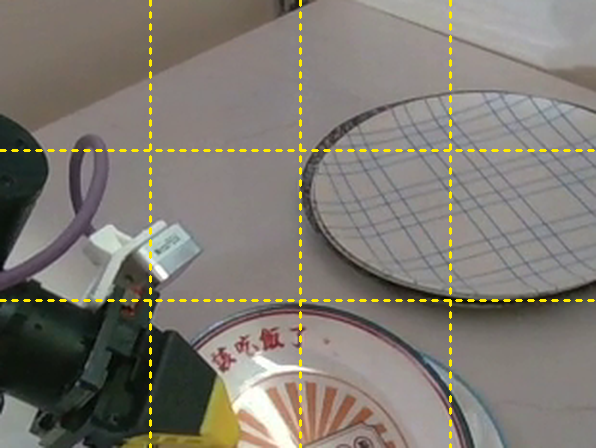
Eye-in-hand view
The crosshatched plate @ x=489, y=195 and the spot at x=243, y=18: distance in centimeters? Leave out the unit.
51.4
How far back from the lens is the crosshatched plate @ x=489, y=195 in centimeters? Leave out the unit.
59.7
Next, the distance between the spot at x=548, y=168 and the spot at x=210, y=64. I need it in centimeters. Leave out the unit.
41.1
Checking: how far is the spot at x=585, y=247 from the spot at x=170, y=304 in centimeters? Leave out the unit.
29.8
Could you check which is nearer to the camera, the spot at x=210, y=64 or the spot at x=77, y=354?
spot at x=77, y=354
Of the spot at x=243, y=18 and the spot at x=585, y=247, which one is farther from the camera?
spot at x=243, y=18
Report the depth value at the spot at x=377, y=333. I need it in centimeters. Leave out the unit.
44.6
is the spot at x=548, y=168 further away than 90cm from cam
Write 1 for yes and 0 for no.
0
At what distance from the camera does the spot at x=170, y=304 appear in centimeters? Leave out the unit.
56.7
